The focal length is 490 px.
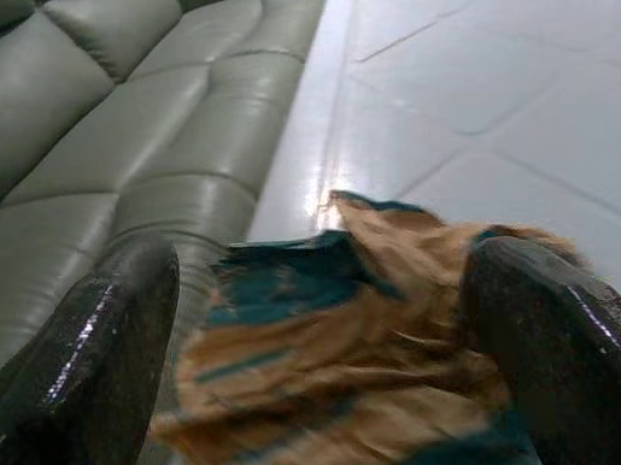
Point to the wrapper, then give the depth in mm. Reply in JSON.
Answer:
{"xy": [358, 339], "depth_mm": 110}

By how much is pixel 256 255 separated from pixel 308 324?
2.8 centimetres

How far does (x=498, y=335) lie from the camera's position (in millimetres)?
89

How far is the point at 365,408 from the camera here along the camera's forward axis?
98 mm

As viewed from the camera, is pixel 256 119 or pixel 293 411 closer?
pixel 293 411

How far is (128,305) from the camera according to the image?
72 millimetres

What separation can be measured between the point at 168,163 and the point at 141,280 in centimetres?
85.3

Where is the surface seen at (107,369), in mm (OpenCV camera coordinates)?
(-28, 19, 66)

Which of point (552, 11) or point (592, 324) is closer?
point (592, 324)

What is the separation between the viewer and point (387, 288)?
0.371 feet

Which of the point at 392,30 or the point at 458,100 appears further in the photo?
the point at 392,30

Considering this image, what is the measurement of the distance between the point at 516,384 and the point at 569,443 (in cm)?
1.2

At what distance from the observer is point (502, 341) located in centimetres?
8.8

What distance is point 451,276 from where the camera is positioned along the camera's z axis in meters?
0.110

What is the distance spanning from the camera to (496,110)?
26.4cm

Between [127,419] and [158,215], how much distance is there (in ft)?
2.486

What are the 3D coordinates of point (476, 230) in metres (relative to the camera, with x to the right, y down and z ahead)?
(0.039, 0.000, 0.117)

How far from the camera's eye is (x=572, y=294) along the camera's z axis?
75 mm
